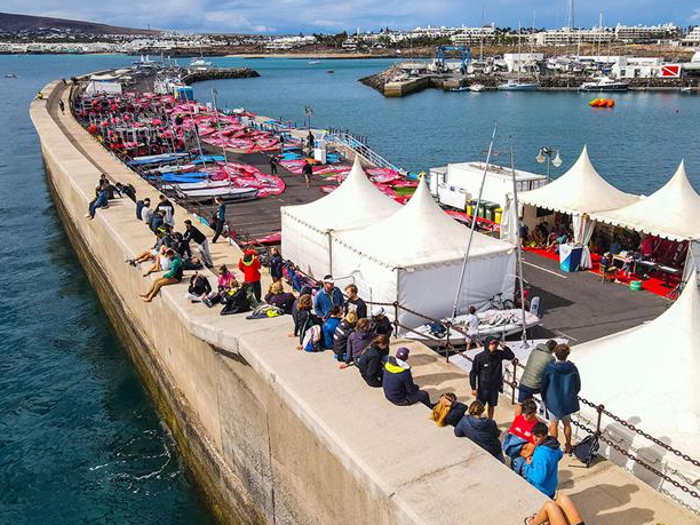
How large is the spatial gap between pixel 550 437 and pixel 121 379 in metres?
17.6

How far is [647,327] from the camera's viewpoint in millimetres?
11899

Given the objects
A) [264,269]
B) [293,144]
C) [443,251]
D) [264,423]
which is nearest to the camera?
[264,423]

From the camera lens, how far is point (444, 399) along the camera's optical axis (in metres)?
9.57

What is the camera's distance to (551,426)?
32.4ft

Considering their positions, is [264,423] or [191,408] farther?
[191,408]

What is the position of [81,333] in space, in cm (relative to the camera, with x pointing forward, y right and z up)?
(2620, -1076, -286)

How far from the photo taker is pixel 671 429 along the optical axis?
9.97m

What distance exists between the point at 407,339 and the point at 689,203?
40.5ft

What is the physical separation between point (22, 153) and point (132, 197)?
163 feet

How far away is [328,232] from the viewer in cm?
2082

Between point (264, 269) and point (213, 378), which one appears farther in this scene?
point (264, 269)

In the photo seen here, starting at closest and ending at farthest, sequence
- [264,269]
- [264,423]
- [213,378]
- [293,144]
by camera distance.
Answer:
[264,423]
[213,378]
[264,269]
[293,144]

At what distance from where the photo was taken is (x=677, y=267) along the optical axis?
22.6 metres

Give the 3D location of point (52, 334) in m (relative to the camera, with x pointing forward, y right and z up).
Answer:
(25.95, -11.80, -2.87)

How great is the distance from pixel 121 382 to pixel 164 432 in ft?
13.2

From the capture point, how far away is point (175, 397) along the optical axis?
17.9 meters

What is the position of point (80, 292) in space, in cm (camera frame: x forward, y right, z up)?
(3078, -1269, -141)

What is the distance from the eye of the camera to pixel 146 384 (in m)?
21.5

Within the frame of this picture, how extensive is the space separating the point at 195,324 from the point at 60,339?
1350cm

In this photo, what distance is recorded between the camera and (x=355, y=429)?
31.2 feet

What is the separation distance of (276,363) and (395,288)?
21.5 feet

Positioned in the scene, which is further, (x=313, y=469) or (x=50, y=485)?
(x=50, y=485)
